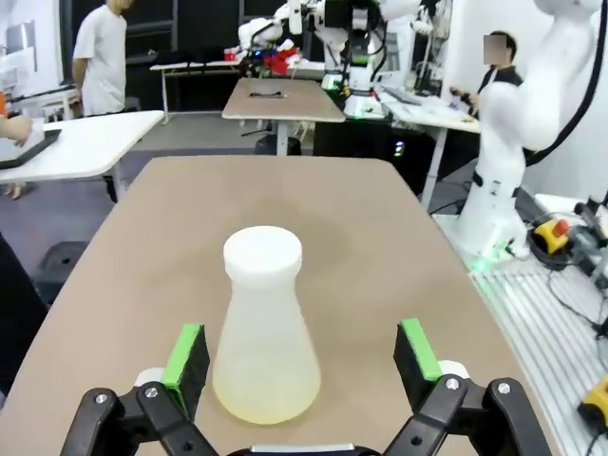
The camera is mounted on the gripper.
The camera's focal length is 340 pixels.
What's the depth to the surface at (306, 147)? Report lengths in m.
2.642 m
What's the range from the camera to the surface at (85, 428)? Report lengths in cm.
7.1 cm
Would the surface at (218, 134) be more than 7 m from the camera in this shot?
No
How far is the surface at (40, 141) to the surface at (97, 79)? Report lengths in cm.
116.7 cm
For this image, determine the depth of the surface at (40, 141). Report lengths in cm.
88.1 cm
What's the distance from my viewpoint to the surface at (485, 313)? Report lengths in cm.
40.9 cm
